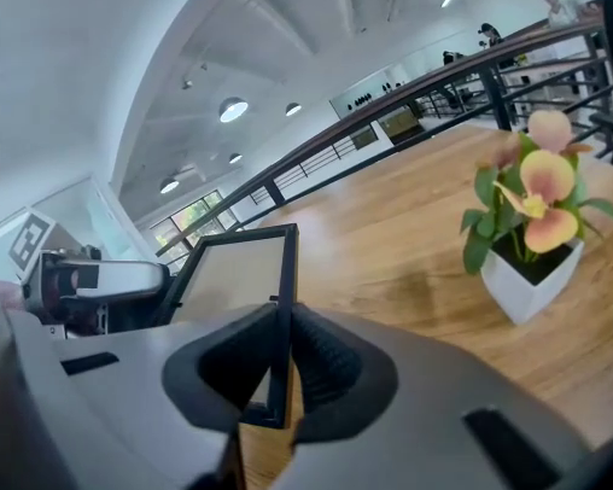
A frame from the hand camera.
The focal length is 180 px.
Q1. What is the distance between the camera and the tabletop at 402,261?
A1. Around 0.25 meters.

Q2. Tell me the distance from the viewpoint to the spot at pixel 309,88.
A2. Around 4.11 meters.

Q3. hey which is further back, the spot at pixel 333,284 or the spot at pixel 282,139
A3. The spot at pixel 282,139.

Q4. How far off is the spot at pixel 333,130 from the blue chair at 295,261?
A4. Not found.

